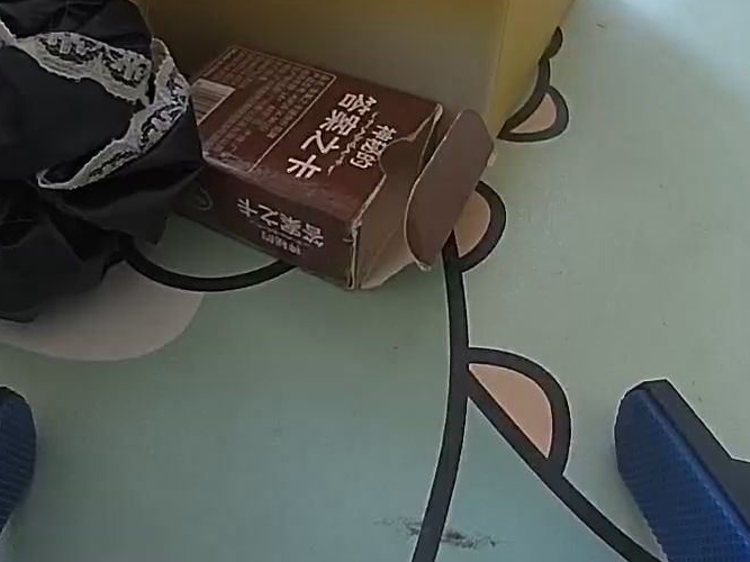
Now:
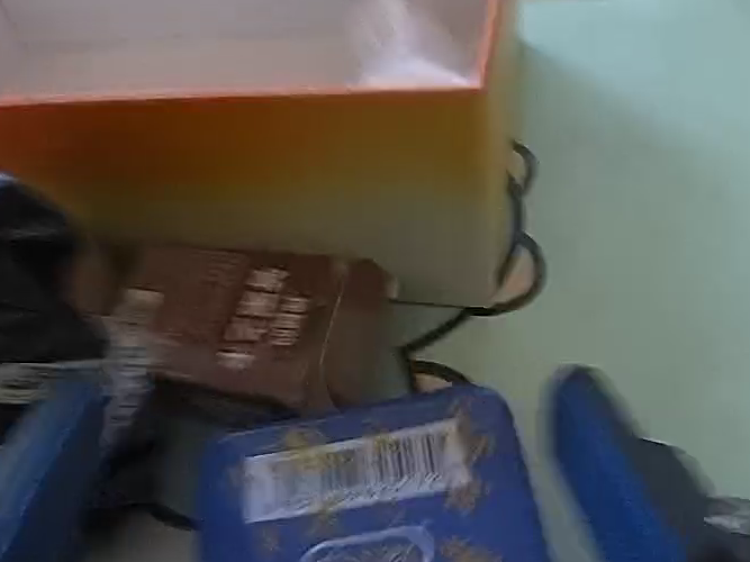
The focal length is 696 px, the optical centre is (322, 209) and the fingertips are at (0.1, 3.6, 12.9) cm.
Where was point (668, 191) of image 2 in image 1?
[694, 99]
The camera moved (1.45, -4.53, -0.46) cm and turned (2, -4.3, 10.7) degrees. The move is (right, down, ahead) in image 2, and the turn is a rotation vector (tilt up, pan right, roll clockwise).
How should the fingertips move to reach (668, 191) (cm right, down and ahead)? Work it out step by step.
Same point in image 1: (694, 99)
Lens distortion: too large to triangulate
Depth by eye ≈ 18.7 cm
Right of the camera ≈ 10.2 cm
Down from the camera ≈ -0.5 cm
From the fingertips = (right, down, depth) - fingertips = (10.2, -0.5, 18.7) - (0.1, 3.6, 12.9) = (10.1, -4.1, 5.8) cm
If I closed now, would that point be between the fingertips? no
